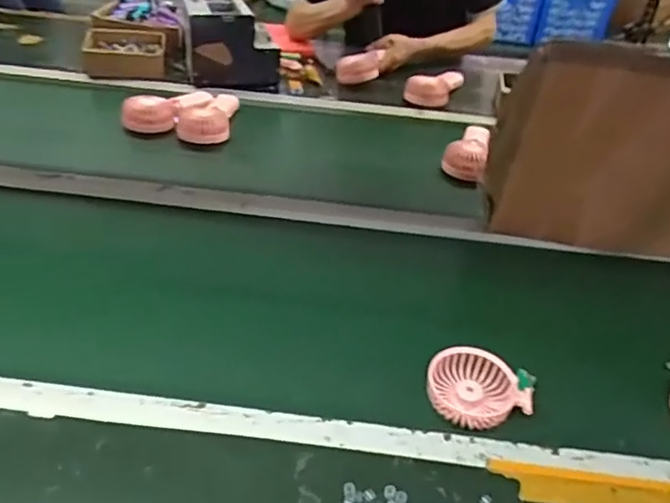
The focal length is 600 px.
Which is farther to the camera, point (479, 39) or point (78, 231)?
point (479, 39)

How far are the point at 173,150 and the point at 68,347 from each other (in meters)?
0.387

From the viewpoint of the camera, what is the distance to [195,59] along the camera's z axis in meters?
1.096

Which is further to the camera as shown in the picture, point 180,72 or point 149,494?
point 180,72

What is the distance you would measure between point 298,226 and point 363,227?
0.096 m

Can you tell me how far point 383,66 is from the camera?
119.5 centimetres

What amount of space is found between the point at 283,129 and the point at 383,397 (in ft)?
1.619

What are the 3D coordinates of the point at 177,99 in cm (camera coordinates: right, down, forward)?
(-27.3, -26.3, 103.5)

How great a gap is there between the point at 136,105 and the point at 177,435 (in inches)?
24.80

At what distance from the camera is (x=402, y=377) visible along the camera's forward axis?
3.093ft

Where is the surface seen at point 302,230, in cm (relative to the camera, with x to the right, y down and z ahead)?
(-4.8, -3.0, 88.2)

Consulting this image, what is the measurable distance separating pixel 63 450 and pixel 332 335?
463 millimetres

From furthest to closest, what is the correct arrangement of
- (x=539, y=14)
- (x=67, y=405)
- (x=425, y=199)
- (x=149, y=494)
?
(x=539, y=14)
(x=425, y=199)
(x=67, y=405)
(x=149, y=494)

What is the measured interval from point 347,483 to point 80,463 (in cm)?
22.8

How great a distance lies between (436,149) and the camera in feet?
3.345

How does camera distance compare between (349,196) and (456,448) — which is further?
(349,196)

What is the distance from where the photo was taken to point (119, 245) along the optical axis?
83.2cm

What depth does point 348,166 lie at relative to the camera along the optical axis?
1061 mm

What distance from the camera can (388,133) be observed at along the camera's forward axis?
104.8 centimetres

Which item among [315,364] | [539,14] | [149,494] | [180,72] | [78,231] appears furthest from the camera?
[539,14]

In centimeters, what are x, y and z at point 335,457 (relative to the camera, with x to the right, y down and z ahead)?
(0.0, 18.4, 53.6)

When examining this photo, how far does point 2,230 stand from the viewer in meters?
0.803

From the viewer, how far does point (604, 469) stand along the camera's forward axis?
1.828ft
